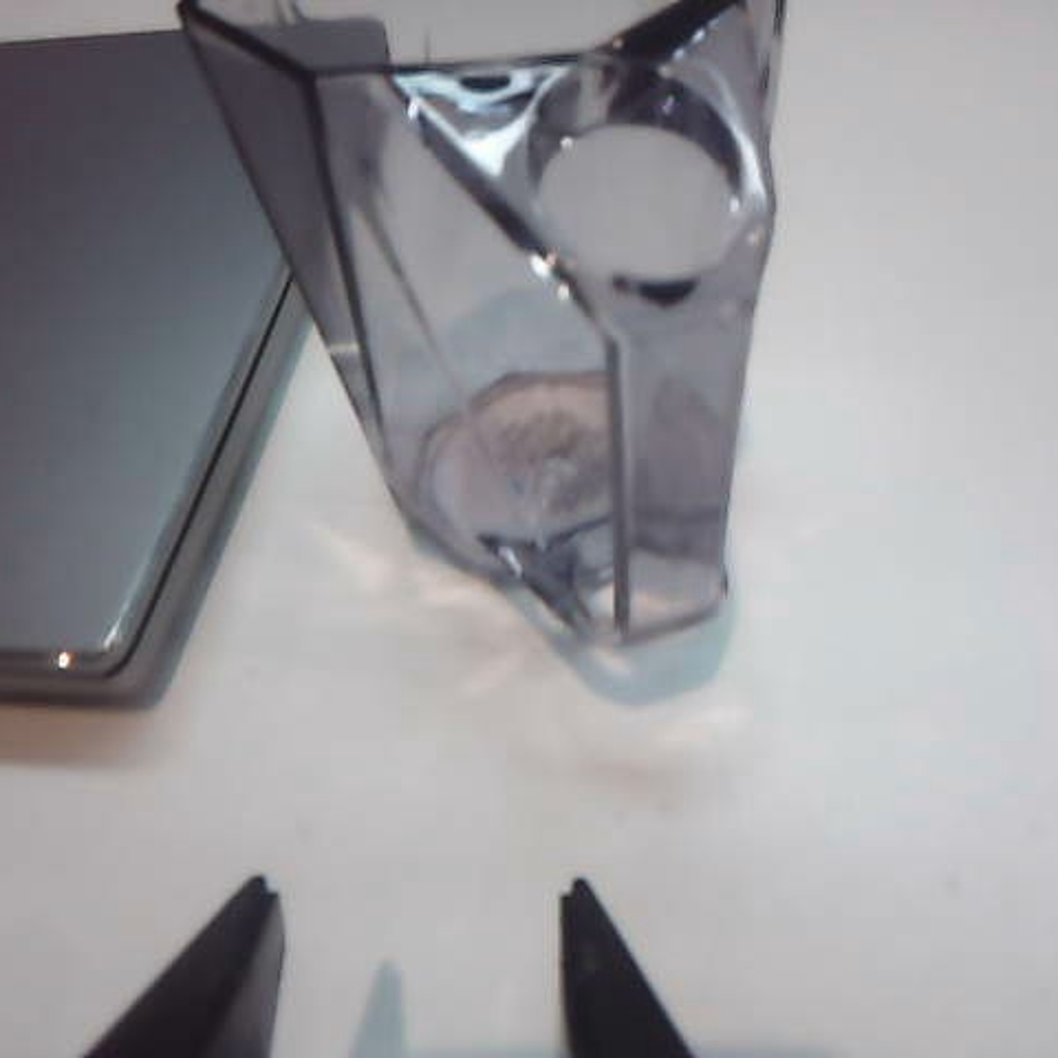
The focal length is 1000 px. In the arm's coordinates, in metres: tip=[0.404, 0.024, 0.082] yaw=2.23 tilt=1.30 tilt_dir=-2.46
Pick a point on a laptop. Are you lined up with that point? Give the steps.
Laptop: pixel (12, 331)
Going straight down, the gripper lands: below the image
Offset right in the image ≈ -0.113 m
Offset up in the image ≈ 0.148 m
Image right, in the arm's axes = (cos(yaw), sin(yaw)) = (cos(2.23), sin(2.23)) = (-0.612, 0.790)
Image up, in the arm's axes = (-sin(yaw), cos(yaw)) = (-0.790, -0.612)
Move = offset right × image right + offset up × image up = -0.113 × (-0.612, 0.790) + 0.148 × (-0.790, -0.612) = (-0.048, -0.180) m
Goal = tip + move = (0.404, 0.024) + (-0.048, -0.180) = (0.356, -0.156) m
Distance to move = √((-0.048)² + (-0.180)²) = 0.186 m
Lined up (within 0.02 m)? 0.186 ≥ 0.02, so no
